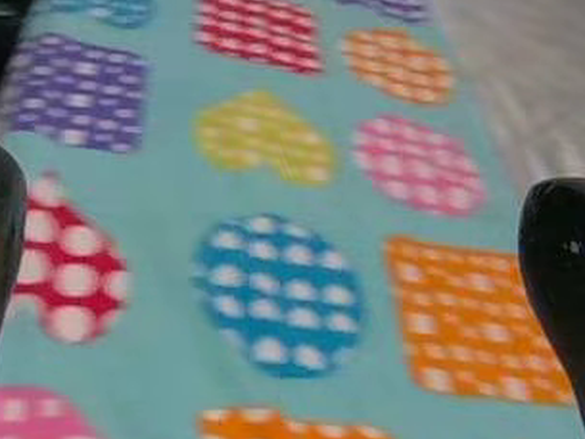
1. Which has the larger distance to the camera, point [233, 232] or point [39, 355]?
point [233, 232]
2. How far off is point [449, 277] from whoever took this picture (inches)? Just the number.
24.6
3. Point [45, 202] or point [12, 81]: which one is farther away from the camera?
point [12, 81]
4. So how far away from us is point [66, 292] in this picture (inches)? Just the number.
19.1
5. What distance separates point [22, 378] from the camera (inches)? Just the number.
17.2
